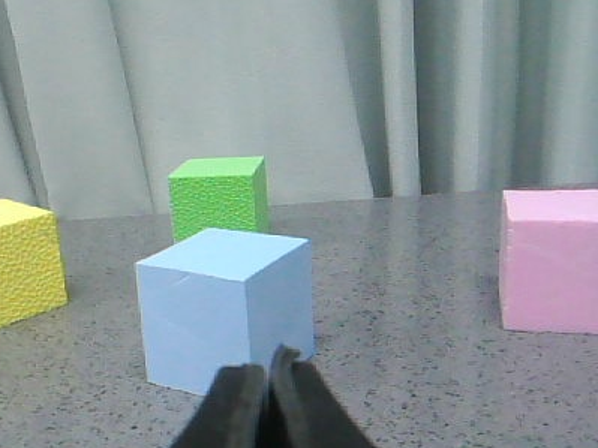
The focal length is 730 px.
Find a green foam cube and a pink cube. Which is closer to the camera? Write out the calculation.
Green foam cube: at (219, 192), depth ≈ 50.5 cm
Pink cube: at (571, 243), depth ≈ 35.9 cm
Compare the depths: 35.9 < 50.5
Closer to the camera: pink cube
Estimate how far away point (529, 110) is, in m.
0.672
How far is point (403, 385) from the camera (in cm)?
33.3
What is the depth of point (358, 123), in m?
0.653
